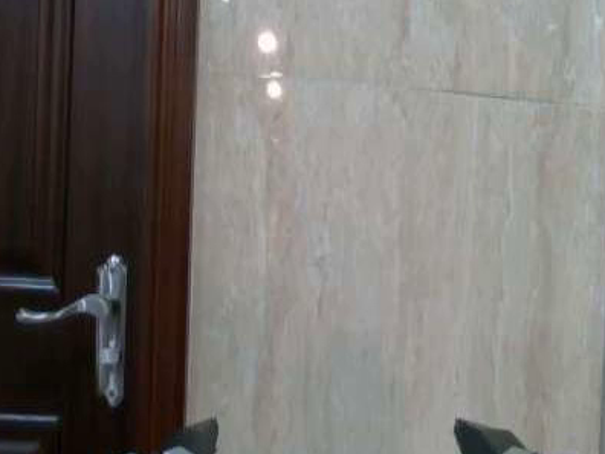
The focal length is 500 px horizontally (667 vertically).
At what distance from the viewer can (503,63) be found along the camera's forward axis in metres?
0.610

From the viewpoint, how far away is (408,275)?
0.595 metres

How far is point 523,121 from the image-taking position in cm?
60.8

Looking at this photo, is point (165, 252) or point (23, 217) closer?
point (165, 252)

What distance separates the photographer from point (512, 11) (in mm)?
613

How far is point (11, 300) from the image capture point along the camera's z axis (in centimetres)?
67.2

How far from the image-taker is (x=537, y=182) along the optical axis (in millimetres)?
607

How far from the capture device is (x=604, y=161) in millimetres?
612

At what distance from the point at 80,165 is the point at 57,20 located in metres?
0.150

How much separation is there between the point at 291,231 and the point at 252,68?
152mm

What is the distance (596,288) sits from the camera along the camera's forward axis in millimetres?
605

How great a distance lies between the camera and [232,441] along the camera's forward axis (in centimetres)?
57.9

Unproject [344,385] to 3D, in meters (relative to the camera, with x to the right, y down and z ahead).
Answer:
(0.051, 0.143, 0.587)

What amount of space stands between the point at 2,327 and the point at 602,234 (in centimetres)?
79.1

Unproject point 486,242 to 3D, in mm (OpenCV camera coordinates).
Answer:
(227, 14, 601)

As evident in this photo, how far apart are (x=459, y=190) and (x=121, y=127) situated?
45.1cm

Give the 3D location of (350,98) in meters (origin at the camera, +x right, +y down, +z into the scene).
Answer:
(0.059, -0.115, 0.599)

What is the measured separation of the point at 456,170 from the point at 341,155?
14.1 cm

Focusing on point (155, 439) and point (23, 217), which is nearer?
point (155, 439)

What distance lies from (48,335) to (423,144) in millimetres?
533

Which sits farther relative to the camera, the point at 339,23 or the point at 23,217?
the point at 23,217
